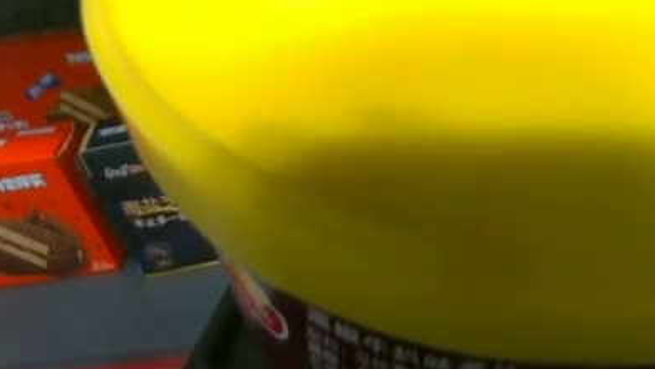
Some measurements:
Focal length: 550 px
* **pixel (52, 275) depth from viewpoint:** 39.9 cm.
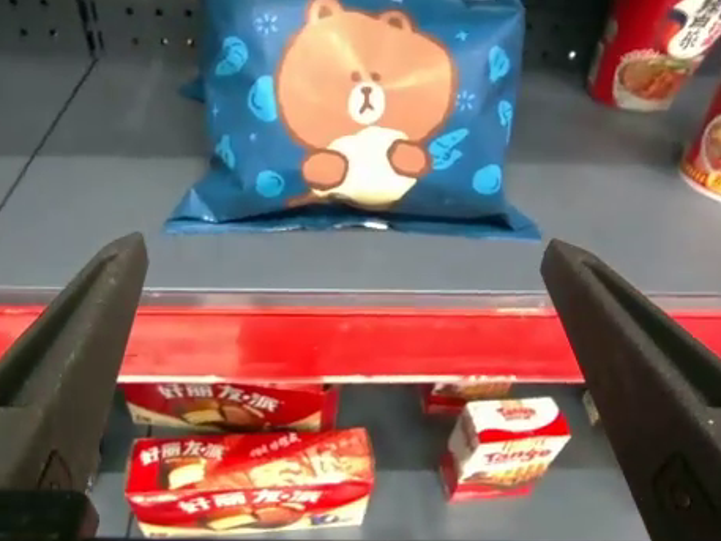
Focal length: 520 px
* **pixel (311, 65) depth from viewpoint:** 24.7 cm.
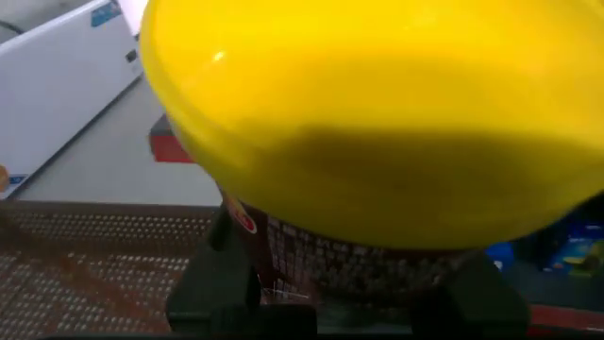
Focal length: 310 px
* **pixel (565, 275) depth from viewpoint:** 73.0 cm.
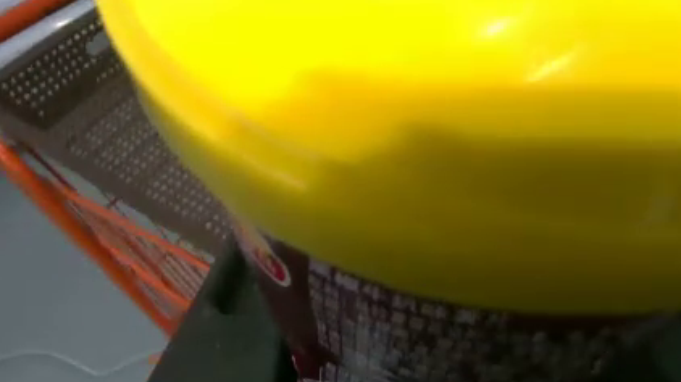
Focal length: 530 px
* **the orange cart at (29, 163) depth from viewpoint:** 52.1 cm.
